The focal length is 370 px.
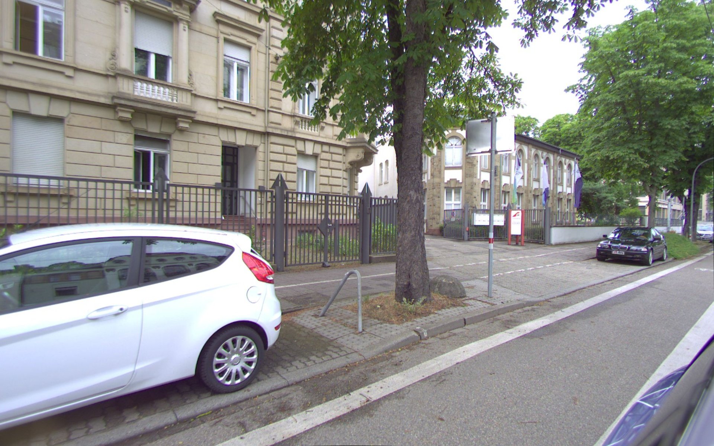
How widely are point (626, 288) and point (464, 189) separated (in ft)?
58.2

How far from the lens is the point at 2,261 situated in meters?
2.40

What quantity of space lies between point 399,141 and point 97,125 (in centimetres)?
1043

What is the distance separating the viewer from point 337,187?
57.7 feet

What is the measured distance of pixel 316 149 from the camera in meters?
16.8

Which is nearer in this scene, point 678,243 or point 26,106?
point 26,106

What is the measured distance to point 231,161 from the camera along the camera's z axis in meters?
16.4

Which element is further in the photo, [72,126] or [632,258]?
[632,258]

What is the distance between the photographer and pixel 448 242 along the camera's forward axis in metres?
19.2

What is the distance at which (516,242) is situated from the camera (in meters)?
19.6

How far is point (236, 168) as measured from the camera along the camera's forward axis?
649 inches

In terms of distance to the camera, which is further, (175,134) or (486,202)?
(486,202)

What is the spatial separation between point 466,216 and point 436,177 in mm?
5361

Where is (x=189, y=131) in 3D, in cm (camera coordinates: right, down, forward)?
(-590, -306, 1336)

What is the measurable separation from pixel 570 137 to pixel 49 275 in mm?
52648

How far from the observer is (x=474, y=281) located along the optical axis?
29.3 ft

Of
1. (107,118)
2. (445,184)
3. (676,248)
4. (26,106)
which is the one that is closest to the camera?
(26,106)

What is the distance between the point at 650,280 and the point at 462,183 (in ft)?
54.2

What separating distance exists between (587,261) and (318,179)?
11.3m

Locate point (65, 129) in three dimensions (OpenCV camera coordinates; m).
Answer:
(-8.59, -2.59, 11.06)

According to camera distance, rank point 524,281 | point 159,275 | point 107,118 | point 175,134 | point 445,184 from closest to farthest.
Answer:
1. point 159,275
2. point 524,281
3. point 107,118
4. point 175,134
5. point 445,184

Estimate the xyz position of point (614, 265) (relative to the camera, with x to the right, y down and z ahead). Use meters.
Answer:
(9.17, 1.57, 12.88)

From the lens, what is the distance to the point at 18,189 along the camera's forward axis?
10271mm
